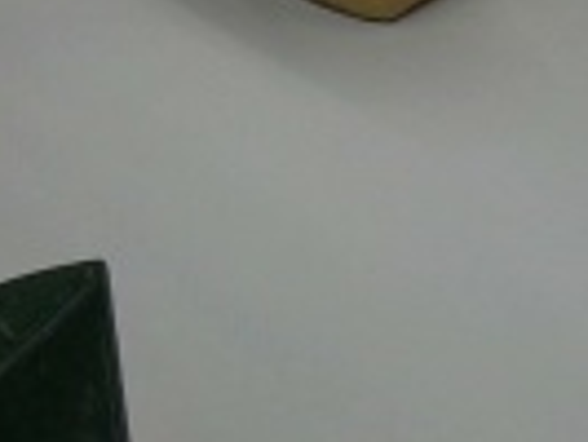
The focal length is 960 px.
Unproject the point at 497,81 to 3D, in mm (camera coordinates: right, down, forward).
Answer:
(60, -41, 279)

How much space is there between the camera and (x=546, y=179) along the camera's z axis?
0.25 metres

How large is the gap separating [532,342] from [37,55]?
164 millimetres

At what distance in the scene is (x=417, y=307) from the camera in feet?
0.70

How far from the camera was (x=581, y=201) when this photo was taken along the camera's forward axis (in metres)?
0.24

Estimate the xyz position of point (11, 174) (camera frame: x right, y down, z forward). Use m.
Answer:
(-0.066, -0.011, 0.250)

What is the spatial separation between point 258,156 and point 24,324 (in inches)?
6.83

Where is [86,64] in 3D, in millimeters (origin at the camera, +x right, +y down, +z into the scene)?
(-55, -43, 285)

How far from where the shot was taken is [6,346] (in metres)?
0.08

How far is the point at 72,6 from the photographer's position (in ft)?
1.01

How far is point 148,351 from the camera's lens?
208 mm

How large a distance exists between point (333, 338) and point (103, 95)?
4.14 inches

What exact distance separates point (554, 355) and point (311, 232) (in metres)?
0.07

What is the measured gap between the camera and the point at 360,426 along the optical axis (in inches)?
7.56

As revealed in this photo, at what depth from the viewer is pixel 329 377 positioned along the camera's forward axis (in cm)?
20.2

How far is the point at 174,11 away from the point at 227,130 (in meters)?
0.06

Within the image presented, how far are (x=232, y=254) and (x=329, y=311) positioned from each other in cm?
2.8

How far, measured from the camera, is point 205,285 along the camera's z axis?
22.2 cm
